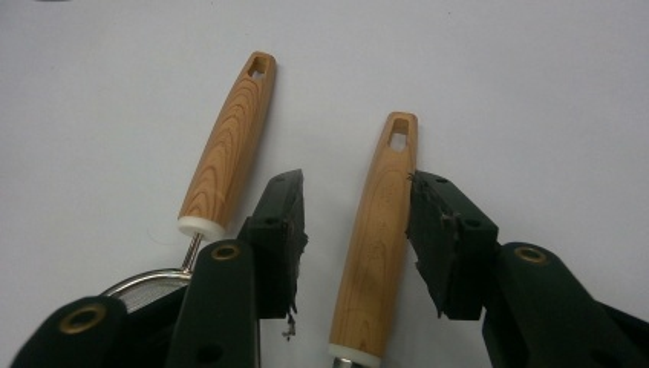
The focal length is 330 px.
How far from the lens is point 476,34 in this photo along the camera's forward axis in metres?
0.214

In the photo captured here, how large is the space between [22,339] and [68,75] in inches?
6.61

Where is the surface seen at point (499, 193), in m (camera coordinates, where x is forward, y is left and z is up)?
(0.164, -0.087, -0.005)

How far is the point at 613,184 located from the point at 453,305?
143 mm

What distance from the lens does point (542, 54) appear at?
202 millimetres

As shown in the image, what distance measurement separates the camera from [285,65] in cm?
21.5

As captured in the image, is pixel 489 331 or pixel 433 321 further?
pixel 433 321

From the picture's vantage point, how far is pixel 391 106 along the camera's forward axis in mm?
193

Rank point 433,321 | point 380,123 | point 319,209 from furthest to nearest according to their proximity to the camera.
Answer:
point 380,123 → point 319,209 → point 433,321

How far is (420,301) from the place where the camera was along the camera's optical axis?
0.477 feet

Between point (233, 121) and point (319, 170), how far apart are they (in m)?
0.050

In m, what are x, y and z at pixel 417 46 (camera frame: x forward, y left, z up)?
(0.213, -0.060, 0.088)

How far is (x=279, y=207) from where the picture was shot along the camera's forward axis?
82 millimetres

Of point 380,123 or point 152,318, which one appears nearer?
point 152,318

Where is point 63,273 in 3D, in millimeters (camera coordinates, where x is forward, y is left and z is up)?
(163, 129, -45)

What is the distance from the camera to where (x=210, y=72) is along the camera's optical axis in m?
0.217

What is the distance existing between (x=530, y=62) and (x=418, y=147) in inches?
3.70

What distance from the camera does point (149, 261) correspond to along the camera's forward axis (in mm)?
163

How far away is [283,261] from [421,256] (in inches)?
1.58

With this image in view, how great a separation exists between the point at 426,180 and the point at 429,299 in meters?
0.074

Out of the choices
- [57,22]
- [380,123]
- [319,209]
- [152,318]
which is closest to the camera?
[152,318]

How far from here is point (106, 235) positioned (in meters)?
0.171

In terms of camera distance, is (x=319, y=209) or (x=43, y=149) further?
(x=43, y=149)
